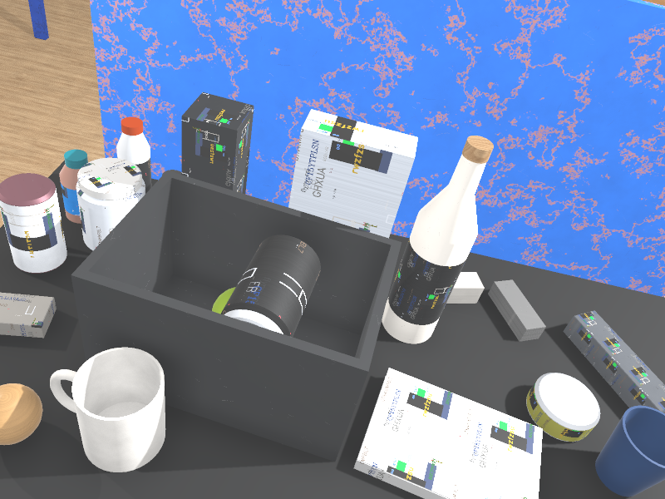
the cup @ (x=627, y=459) camera distance: 632 mm.
the jar @ (x=276, y=285) camera distance: 602 mm.
the box @ (x=351, y=171) camera distance: 780 mm.
the spot at (x=259, y=322) camera distance: 567 mm.
